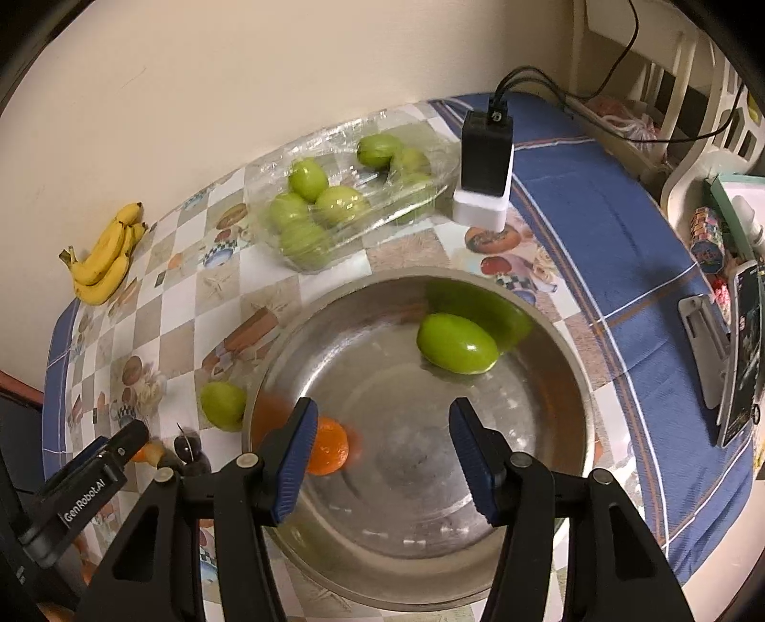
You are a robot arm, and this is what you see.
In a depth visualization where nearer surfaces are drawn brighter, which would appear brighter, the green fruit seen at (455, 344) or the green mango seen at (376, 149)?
the green fruit
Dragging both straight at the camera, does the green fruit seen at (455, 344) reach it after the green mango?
no
